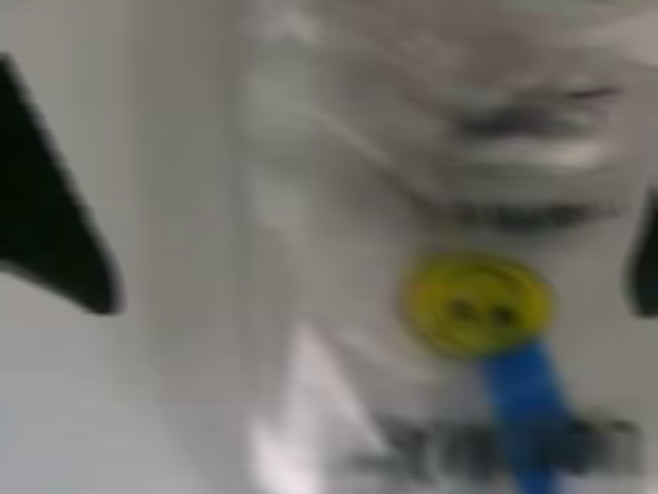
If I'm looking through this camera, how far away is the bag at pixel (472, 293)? 450 mm
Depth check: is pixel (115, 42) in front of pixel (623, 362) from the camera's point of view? no
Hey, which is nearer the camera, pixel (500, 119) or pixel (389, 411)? pixel (389, 411)
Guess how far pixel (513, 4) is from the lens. 515 mm
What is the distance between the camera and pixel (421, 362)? 422 mm
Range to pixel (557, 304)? 441 mm
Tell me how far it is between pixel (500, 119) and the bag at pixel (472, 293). 110 mm
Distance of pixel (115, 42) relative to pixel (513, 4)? 313 mm
